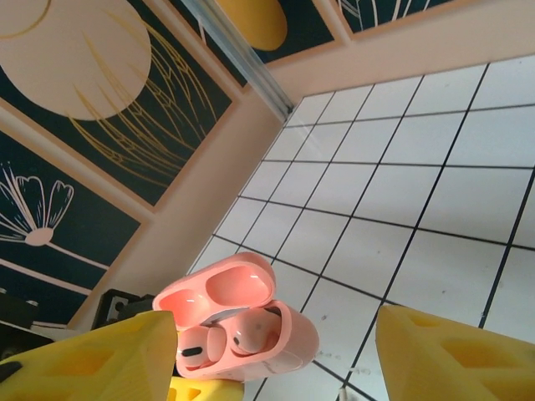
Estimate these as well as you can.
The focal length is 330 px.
Query: with the gripper stationary, does the pink case at 238,281 need to move left to line up with it?
Result: no
Query: Does the pink earbud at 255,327 fall outside a 2 inches radius around the gripper's fingertips?
Result: no
Query: moving the gripper 0.81 inches forward: do the fingertips end up past the pink case at 238,281?
Result: no
